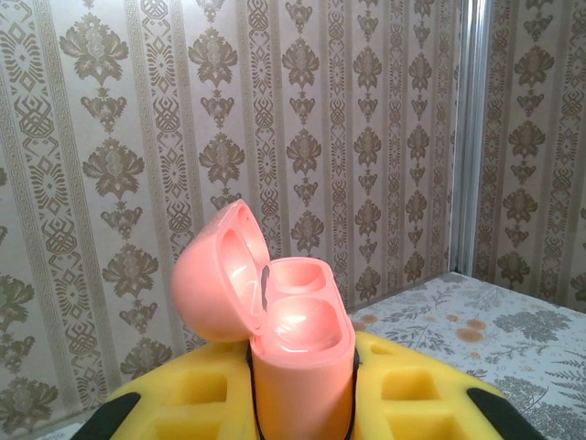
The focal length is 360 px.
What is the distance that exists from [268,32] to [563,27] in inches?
20.79

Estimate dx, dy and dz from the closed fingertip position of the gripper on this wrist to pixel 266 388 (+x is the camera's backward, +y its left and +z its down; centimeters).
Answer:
(2.5, 0.7, -0.2)

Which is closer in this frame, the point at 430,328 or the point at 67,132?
the point at 67,132

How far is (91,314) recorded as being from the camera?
45.2 centimetres

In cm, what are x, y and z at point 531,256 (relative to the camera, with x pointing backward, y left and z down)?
(-73.3, -48.8, 7.4)

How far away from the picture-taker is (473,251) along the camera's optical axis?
839mm

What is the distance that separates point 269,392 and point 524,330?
0.641 metres

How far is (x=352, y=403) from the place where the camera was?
0.234ft

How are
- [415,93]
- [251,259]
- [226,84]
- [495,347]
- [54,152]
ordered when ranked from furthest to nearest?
[415,93]
[495,347]
[226,84]
[54,152]
[251,259]

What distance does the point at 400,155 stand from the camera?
708mm

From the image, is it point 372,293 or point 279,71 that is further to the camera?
point 372,293

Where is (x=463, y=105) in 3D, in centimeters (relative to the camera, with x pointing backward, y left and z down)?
(-77.1, -36.5, -25.0)

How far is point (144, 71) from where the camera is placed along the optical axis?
43.7 cm

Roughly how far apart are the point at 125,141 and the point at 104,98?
5.3 centimetres

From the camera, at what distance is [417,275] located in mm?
805

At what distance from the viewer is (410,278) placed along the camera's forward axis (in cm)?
79.4

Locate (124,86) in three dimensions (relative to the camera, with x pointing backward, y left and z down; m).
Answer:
(-0.428, 0.208, -0.162)

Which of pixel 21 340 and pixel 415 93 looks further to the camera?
pixel 415 93

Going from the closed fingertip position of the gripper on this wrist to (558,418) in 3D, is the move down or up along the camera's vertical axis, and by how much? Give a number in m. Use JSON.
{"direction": "down", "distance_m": 0.188}

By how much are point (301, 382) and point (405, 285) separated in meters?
0.773

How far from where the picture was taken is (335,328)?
0.247ft

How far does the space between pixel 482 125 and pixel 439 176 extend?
0.141m

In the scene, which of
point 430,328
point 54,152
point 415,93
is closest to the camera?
point 54,152

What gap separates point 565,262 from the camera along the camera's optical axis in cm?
68.2

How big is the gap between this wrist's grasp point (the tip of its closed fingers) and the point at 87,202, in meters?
0.424

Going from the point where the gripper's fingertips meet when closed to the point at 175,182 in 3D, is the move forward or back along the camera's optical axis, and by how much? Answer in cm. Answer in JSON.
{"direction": "forward", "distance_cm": 38.7}
